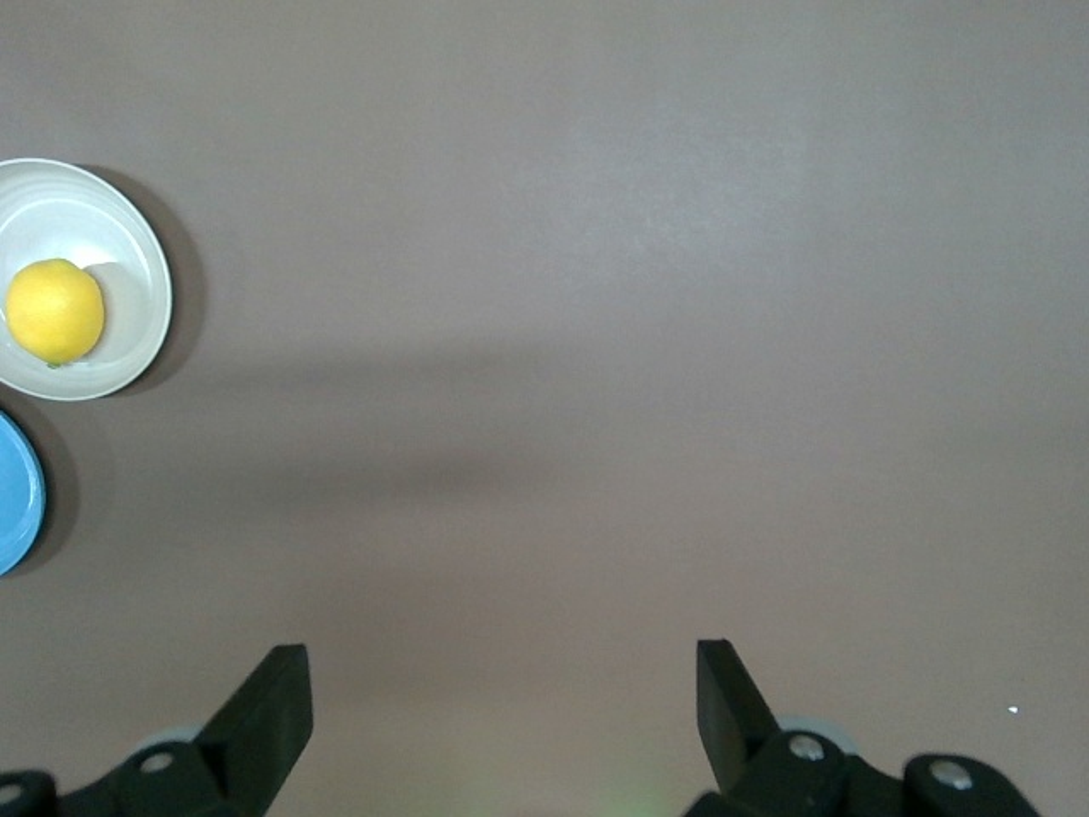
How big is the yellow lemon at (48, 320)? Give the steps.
Actual span ≈ 7.5 cm
Opposite edges: (30, 351), (81, 268)
Span in pixels = √((81 − 30)² + (351 − 268)²) = 97 px
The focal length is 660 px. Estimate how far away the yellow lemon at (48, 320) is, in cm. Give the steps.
Depth = focal length × actual span ÷ span in pixels = 660 × 7.5 ÷ 97 = 51.0 cm
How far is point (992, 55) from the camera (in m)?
0.516
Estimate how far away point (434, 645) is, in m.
0.616
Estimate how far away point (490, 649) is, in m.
0.615
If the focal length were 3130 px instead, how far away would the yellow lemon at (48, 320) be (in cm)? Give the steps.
Depth = focal length × actual span ÷ span in pixels = 3130 × 7.5 ÷ 97 = 242.0 cm
